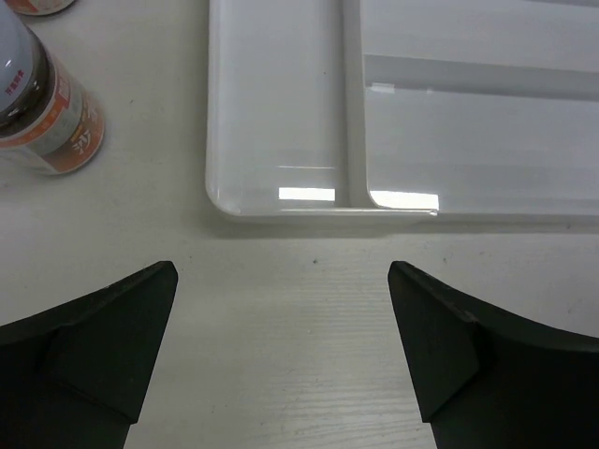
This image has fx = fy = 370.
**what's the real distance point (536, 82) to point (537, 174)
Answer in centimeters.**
7.0 cm

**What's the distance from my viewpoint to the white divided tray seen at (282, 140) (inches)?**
9.9 in

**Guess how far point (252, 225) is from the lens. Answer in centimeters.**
24.3 cm

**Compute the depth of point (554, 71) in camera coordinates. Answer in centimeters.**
27.0 cm

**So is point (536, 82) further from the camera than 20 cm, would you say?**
Yes

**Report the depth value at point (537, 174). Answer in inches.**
10.7 in

